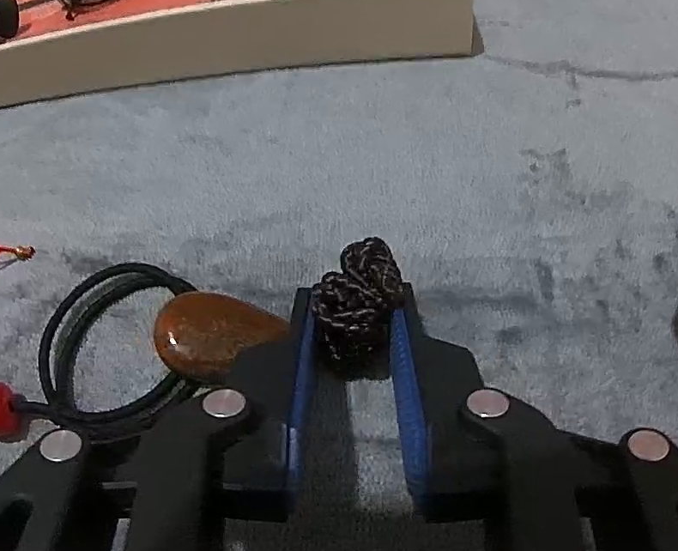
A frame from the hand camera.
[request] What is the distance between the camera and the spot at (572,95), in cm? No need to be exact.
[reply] 18
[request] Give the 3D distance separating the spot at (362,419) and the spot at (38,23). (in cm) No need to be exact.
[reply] 32
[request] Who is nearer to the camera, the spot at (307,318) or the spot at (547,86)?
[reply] spot at (307,318)
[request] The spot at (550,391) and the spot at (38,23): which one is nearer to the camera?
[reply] spot at (550,391)
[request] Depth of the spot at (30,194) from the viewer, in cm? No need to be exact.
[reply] 18
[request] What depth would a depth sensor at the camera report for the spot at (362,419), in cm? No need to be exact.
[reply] 12
